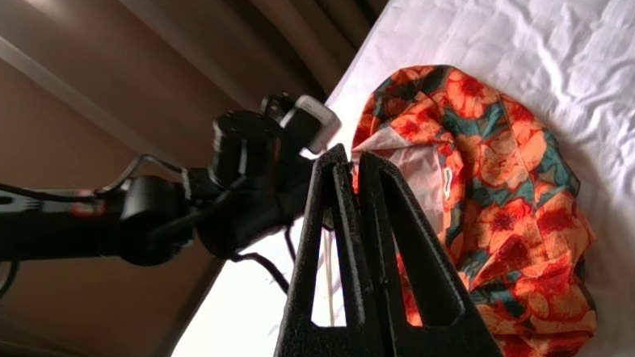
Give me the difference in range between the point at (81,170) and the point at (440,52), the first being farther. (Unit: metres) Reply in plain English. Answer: From the viewpoint, the point at (81,170) is farther than the point at (440,52) by approximately 0.64 m.
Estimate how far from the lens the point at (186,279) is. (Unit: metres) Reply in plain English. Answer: The camera sees the point at (186,279) at a depth of 1.89 m.
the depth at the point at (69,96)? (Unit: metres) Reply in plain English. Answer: The depth of the point at (69,96) is 1.54 m.
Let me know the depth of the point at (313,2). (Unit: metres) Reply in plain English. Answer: Measured from the camera, the point at (313,2) is 1.74 m away.
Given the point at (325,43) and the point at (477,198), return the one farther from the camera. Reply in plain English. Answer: Given the point at (325,43) and the point at (477,198), the farther one from the lens is the point at (325,43).
